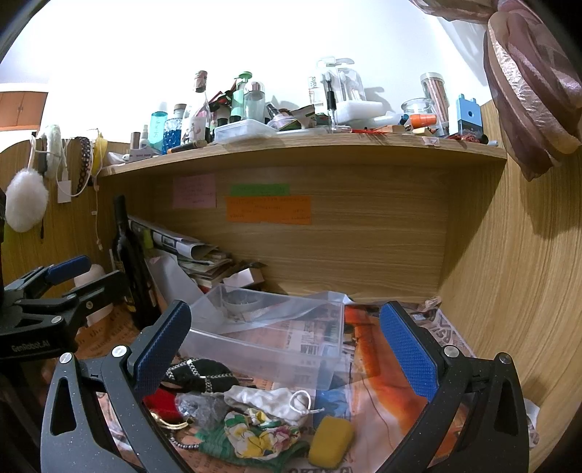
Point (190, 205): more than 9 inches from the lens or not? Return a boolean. True
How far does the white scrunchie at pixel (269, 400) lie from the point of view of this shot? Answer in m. 0.206 metres
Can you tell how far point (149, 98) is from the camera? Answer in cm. 54.2 centimetres
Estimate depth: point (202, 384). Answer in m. 0.221 metres
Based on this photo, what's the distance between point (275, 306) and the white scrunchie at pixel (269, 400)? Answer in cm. 25.1 centimetres
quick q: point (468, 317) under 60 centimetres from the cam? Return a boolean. True
